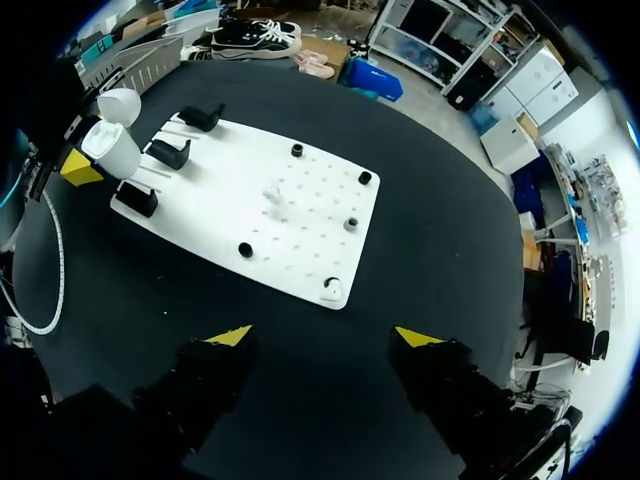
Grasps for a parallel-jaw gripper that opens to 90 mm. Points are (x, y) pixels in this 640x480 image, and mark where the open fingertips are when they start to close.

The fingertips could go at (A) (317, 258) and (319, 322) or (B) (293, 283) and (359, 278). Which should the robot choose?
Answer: B

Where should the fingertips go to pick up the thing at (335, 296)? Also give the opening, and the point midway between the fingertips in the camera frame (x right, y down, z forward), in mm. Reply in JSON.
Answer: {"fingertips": [[307, 289], [349, 289]], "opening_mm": 38, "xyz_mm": [4, 34, 183]}

